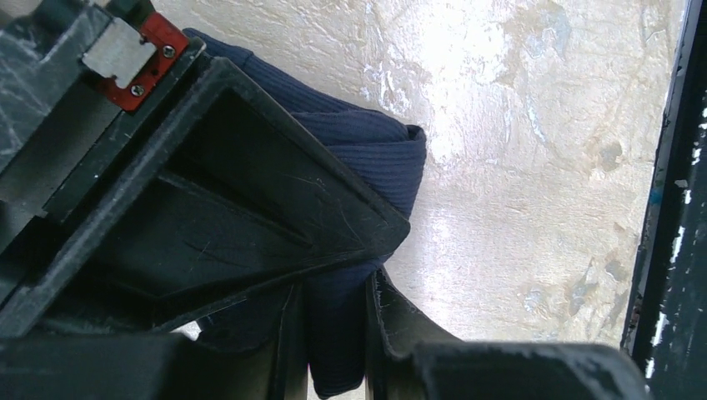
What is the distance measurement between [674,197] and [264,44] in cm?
20.0

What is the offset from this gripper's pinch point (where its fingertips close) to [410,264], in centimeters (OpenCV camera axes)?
(3.1, 0.4, 1.7)

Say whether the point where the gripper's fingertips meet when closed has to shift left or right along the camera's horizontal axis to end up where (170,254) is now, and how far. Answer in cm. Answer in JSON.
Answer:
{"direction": "left", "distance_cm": 3.9}

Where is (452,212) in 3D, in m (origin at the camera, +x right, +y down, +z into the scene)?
(0.042, 0.005, 0.162)

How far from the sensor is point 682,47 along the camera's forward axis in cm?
15.8

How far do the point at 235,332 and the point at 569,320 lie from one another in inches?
6.84

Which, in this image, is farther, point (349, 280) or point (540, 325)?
point (540, 325)

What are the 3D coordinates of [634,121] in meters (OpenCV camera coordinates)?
(0.126, -0.037, 0.162)

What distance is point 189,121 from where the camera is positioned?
7.3 cm

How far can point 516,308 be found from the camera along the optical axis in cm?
17.6

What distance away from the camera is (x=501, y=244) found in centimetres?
16.8

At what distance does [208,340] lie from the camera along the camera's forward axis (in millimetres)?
67

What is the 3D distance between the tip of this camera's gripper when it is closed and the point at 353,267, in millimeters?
36

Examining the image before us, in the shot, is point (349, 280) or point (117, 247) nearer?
point (117, 247)

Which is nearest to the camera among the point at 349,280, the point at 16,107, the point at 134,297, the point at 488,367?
the point at 488,367

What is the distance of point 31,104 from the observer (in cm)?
6.3

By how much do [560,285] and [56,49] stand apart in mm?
202

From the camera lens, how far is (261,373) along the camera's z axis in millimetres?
63

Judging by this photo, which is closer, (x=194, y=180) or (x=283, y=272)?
(x=194, y=180)

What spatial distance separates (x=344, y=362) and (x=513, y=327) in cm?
10.1

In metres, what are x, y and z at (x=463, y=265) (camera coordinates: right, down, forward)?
(0.049, 0.030, 0.168)

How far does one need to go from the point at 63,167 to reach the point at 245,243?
0.041 m

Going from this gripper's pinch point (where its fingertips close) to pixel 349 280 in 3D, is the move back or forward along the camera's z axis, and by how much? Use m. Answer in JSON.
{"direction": "back", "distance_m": 0.036}

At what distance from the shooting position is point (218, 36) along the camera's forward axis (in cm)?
13.7

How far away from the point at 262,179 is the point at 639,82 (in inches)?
6.77

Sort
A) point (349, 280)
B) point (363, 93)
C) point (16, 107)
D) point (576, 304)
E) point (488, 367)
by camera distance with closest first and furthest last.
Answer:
point (488, 367) → point (16, 107) → point (349, 280) → point (363, 93) → point (576, 304)

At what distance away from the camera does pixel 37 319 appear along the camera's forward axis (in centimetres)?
7.2
